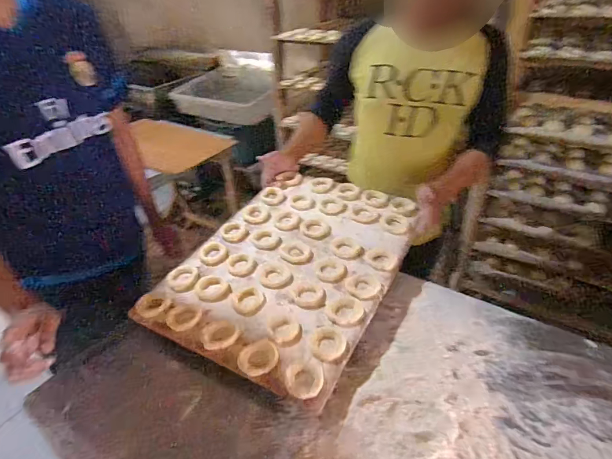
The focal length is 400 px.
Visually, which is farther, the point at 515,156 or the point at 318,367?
the point at 515,156

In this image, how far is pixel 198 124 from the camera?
2256mm

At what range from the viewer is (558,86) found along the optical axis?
1.418 metres

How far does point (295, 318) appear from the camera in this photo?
73.2 cm

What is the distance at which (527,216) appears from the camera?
5.323 feet

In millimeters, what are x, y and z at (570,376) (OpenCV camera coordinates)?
(441, 245, 672)

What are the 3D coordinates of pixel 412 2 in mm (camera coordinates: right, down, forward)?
(236, -505, 895)

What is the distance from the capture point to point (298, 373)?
649 mm

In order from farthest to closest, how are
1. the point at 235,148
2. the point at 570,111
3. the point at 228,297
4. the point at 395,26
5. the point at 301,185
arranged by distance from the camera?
1. the point at 235,148
2. the point at 570,111
3. the point at 301,185
4. the point at 395,26
5. the point at 228,297

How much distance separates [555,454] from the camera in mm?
569

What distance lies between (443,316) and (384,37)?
67.3 cm

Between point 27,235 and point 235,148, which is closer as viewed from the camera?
point 27,235

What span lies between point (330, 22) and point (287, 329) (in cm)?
155.8

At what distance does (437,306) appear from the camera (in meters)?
0.773

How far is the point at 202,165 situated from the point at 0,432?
1465 mm

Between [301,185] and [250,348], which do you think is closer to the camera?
[250,348]

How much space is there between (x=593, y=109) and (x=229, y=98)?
1967mm

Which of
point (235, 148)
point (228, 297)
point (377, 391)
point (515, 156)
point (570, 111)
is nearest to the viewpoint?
point (377, 391)

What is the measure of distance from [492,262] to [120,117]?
5.011 feet

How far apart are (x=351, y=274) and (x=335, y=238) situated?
12.1 cm

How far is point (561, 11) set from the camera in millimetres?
1251

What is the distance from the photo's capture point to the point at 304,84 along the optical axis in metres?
1.890

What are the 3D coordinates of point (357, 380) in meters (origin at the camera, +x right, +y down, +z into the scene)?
(0.085, 0.251, 0.670)
